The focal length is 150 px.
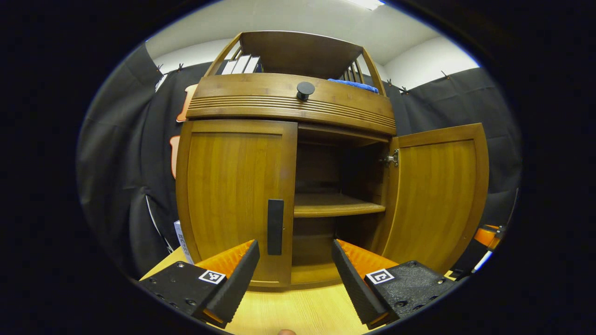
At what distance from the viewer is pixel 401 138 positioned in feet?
1.006

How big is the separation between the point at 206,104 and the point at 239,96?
83mm

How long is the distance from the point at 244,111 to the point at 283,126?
9.4 cm

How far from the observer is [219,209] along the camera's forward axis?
28.0 centimetres

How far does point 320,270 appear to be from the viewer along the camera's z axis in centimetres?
41.0

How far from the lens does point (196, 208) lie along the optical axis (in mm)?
268

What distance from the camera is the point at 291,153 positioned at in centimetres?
30.9

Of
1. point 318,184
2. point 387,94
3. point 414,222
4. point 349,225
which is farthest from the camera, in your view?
point 387,94

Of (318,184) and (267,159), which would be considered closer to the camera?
(267,159)

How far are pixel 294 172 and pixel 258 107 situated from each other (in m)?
0.180

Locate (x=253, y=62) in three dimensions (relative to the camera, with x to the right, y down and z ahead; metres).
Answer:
(-0.151, -0.422, 0.366)

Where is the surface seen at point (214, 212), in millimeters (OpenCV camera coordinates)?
(-180, 106, 278)

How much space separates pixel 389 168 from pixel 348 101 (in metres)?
0.231

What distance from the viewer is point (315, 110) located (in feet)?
1.012

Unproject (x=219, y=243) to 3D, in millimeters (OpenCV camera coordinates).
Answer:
(-185, 198, 278)

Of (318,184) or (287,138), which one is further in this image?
(318,184)

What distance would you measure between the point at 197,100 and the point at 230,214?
0.319 metres

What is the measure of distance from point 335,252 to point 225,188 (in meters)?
0.252

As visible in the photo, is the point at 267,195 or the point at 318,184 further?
the point at 318,184

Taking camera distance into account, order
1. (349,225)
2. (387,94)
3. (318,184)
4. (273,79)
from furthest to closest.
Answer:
(387,94) > (318,184) > (349,225) > (273,79)

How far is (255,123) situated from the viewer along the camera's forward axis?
0.293 metres

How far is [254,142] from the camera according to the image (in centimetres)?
29.6

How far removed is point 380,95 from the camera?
0.341m
